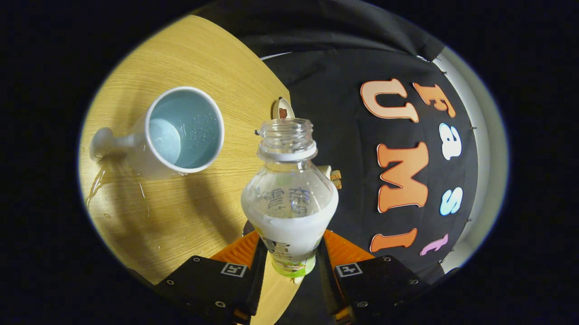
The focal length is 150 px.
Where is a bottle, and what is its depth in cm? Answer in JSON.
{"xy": [290, 199], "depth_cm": 7.8}
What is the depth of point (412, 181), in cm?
53.3
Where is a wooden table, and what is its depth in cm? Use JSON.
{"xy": [190, 217], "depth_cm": 17.8}
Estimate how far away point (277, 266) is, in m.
0.131
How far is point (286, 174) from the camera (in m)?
0.083
